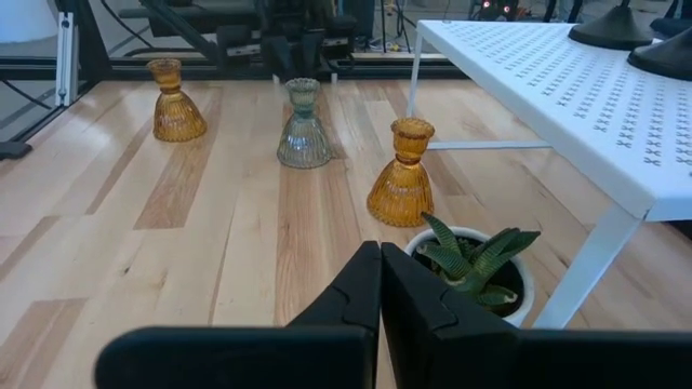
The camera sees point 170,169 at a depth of 40 cm.
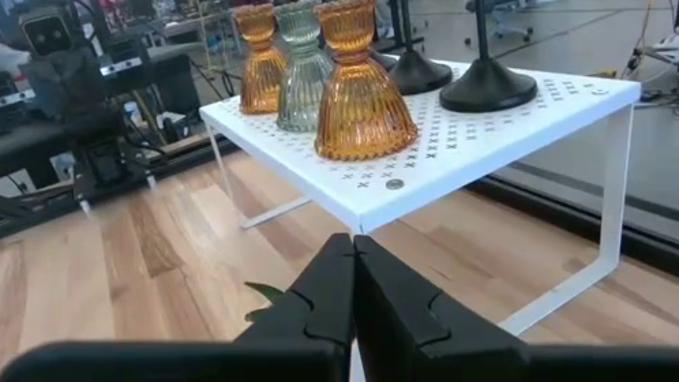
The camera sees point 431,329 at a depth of 6 cm.
